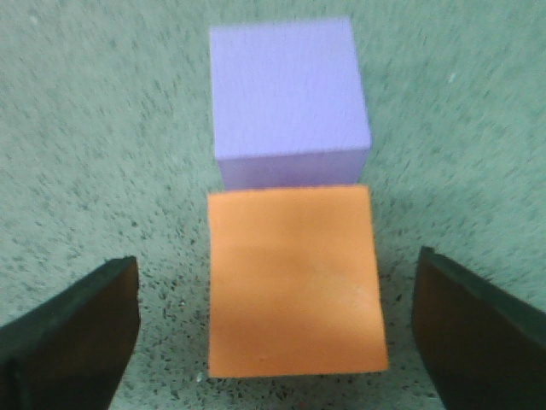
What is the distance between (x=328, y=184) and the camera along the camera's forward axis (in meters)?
0.19

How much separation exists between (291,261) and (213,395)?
0.08 metres

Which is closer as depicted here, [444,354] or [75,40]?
[444,354]

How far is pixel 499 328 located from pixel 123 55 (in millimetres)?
244

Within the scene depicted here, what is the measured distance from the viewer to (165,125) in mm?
234

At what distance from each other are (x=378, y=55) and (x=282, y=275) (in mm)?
160

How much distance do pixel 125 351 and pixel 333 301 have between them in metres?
0.07

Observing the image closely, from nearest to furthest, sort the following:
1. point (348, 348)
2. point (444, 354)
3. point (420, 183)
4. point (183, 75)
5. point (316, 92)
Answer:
point (444, 354)
point (348, 348)
point (316, 92)
point (420, 183)
point (183, 75)

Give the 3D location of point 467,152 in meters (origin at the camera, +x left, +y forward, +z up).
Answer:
(-0.103, 0.224, 0.018)

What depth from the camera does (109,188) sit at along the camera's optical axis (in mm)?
220

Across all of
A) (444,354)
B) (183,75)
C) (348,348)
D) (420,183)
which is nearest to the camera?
(444,354)

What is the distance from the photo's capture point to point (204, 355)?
187 millimetres

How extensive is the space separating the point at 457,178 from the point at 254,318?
13.8 centimetres

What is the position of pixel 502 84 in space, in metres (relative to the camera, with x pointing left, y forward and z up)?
(-0.130, 0.240, 0.058)

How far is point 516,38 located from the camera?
25.2 cm

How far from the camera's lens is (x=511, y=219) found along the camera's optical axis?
0.689ft

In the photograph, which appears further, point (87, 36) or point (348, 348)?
point (87, 36)

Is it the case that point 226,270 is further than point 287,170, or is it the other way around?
point 287,170

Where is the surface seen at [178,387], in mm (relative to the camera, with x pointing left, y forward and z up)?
(41, 183, -87)

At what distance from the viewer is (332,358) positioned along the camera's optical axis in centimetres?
13.3

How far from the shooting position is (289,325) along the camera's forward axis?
138mm

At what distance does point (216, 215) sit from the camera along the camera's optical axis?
15.4 cm

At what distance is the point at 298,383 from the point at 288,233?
0.08 m
